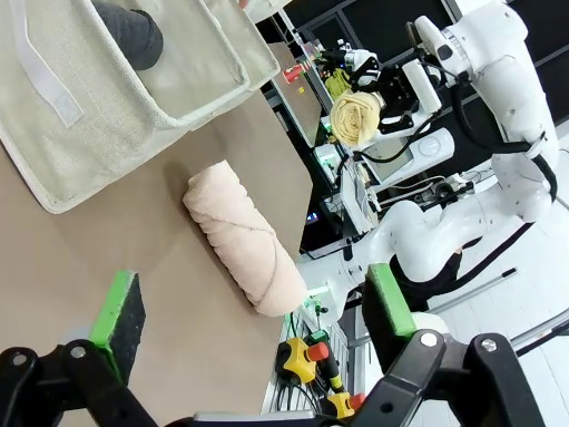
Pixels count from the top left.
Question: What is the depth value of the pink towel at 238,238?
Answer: 482 millimeters

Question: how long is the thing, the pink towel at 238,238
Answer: 212 millimeters

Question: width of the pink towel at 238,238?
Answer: 75 millimeters

